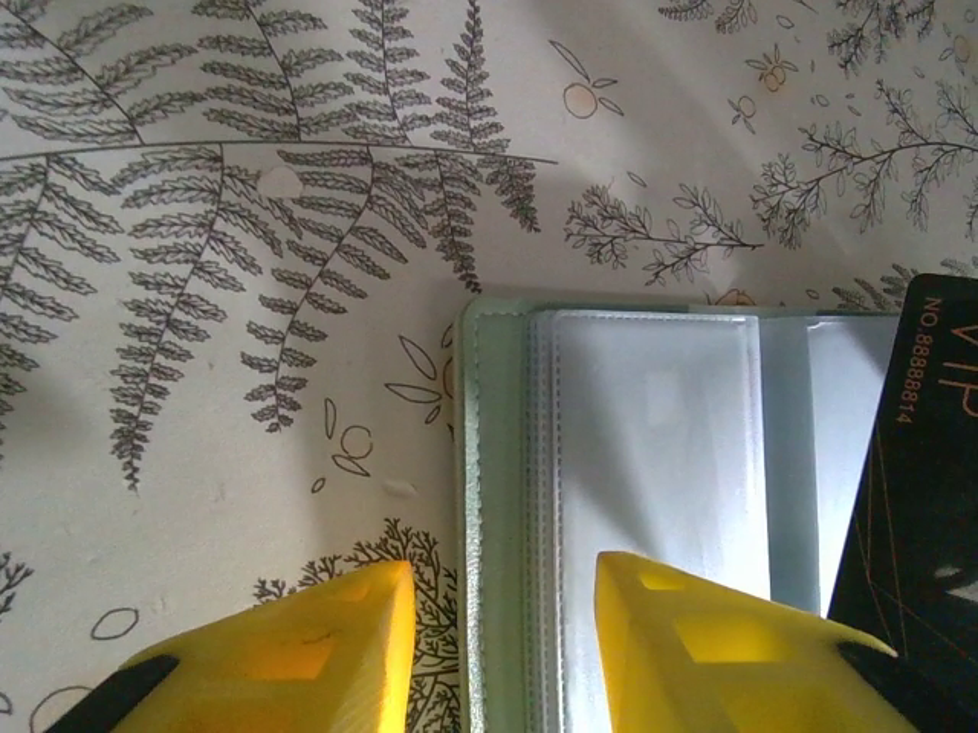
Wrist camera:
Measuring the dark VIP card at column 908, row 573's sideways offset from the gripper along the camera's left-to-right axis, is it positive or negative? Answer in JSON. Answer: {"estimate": "positive"}
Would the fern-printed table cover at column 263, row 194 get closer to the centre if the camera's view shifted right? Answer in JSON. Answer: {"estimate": "no"}
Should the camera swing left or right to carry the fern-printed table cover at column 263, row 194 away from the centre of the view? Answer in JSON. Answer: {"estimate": "right"}
